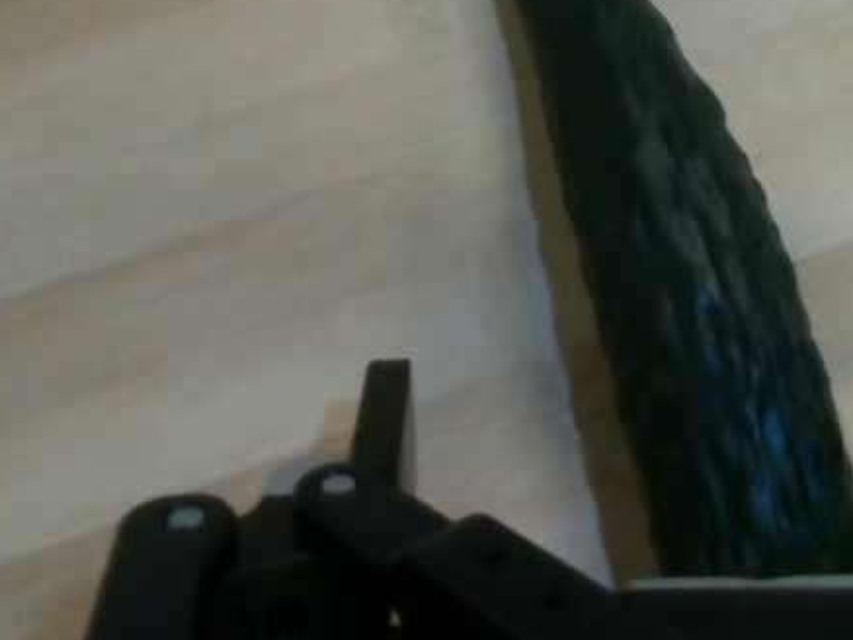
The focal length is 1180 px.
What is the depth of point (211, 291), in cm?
23.5
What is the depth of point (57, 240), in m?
0.238
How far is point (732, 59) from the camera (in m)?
0.255
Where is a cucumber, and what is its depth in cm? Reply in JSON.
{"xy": [719, 373], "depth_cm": 19.5}
